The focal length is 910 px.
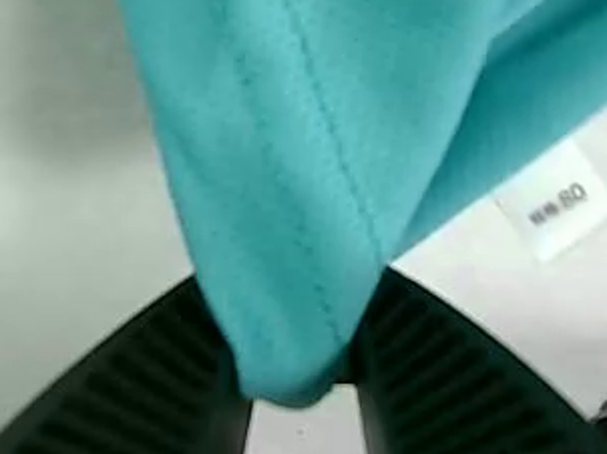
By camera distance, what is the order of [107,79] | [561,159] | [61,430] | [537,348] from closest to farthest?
[61,430] < [107,79] < [561,159] < [537,348]

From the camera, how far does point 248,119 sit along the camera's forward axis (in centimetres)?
10.5

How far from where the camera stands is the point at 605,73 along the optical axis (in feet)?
0.450

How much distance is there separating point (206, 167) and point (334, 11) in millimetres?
24

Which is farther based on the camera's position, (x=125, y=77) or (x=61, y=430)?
(x=125, y=77)

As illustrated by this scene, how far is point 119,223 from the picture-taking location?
0.525ft

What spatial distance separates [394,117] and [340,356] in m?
0.031

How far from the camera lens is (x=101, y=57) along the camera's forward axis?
13.8 cm

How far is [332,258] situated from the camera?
0.365ft

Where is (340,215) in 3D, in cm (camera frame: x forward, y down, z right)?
(11.0, -0.1, 0.4)

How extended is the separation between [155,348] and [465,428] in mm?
38

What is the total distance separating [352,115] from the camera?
107 mm

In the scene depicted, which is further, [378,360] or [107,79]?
[107,79]

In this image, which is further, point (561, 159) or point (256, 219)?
point (561, 159)

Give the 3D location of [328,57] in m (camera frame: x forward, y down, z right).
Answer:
(0.104, -0.020, 0.003)

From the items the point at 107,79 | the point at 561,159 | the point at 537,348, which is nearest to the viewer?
the point at 107,79

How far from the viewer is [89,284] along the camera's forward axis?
16.8 cm

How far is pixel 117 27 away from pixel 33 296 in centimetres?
5.6

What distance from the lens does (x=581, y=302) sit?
20.0cm

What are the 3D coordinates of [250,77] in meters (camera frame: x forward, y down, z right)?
(0.102, -0.017, -0.006)

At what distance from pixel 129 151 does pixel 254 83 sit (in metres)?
0.053

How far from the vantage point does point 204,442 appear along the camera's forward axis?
9.9 centimetres

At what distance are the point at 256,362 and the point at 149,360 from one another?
1.4cm
